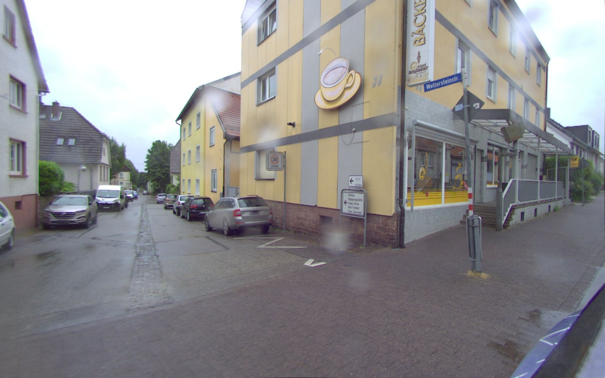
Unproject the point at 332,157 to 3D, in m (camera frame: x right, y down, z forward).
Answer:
(1.08, -0.83, 9.83)

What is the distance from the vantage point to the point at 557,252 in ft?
22.8

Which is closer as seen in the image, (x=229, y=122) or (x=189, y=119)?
(x=229, y=122)

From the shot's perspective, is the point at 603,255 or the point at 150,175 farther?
the point at 150,175

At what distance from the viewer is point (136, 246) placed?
1029 centimetres

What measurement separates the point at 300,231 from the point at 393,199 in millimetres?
4543

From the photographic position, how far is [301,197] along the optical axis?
11.3 metres

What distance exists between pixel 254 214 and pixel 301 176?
2167mm

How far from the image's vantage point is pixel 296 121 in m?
11.7

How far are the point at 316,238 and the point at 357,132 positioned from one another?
3.54 m

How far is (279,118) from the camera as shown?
1288 cm

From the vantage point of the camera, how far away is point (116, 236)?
12.8 meters

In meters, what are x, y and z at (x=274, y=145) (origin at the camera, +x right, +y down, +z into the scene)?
(-1.02, -1.62, 13.22)

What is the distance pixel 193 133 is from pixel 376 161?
2461 centimetres

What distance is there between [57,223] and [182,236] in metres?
7.30

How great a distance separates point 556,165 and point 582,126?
37533mm

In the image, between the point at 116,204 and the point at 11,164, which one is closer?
the point at 11,164

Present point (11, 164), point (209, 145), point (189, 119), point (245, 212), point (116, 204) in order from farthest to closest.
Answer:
point (189, 119)
point (116, 204)
point (209, 145)
point (11, 164)
point (245, 212)

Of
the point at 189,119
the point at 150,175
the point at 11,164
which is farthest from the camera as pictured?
the point at 150,175

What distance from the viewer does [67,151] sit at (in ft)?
105

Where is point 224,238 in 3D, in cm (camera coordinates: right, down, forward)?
(-256, 178, 1078)

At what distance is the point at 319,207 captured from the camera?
34.3 ft

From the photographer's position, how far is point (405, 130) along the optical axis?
7.94 m
